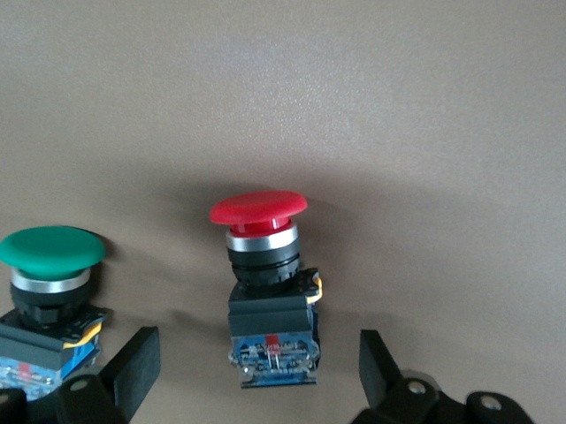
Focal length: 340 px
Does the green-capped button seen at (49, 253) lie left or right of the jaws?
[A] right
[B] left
B
